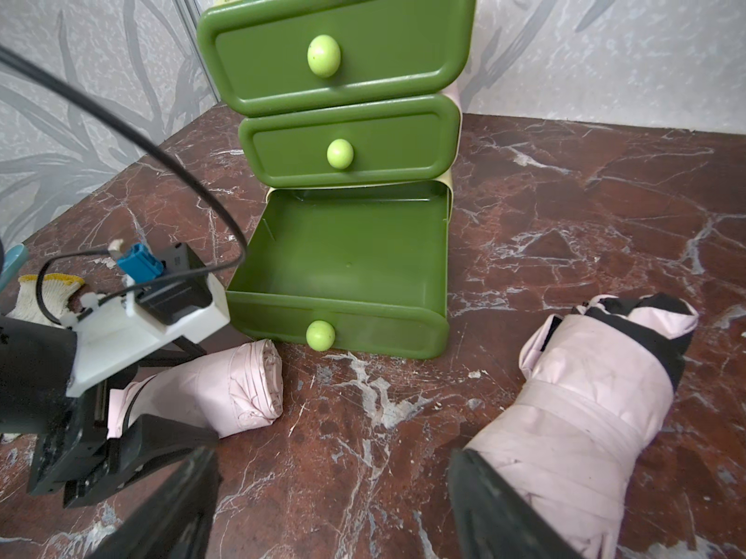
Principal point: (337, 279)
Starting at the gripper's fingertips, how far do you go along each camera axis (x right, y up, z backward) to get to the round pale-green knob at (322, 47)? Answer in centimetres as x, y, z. (-0.8, 20.2, -12.3)
